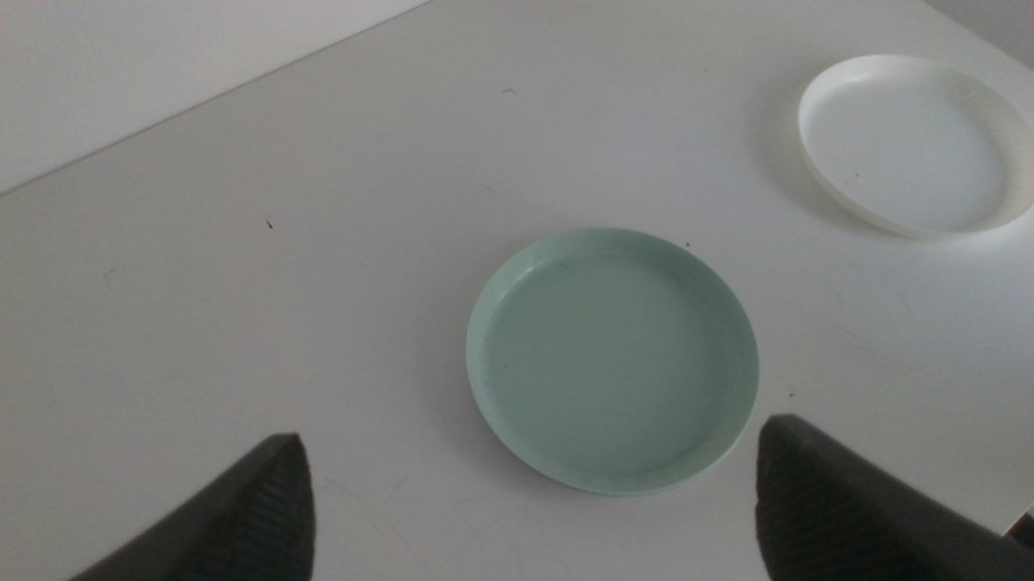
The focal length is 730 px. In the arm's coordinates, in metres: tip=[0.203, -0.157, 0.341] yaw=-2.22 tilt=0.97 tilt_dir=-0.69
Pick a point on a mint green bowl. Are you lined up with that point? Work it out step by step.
Mint green bowl: at (613, 355)
Going straight down, the gripper lands: below the picture
Gap right in the picture ≈ 0.080 m
Gap up in the picture ≈ 0.207 m
Picture right, in the arm's axes = (cos(yaw), sin(yaw)) = (cos(-2.22), sin(-2.22)) = (-0.605, -0.797)
Picture up, in the arm's axes = (-sin(yaw), cos(yaw)) = (0.797, -0.605)
Move = gap right * picture right + gap up * picture up = 0.080 * (-0.605, -0.797) + 0.207 * (0.797, -0.605) = (0.117, -0.189) m
Goal = tip + move = (0.203, -0.157) + (0.117, -0.189) = (0.320, -0.346) m
Distance to move = sqrt(0.117^2 + (-0.189)^2) = 0.222 m
Lined up (within 0.02 m)? 0.222 >= 0.02, so no
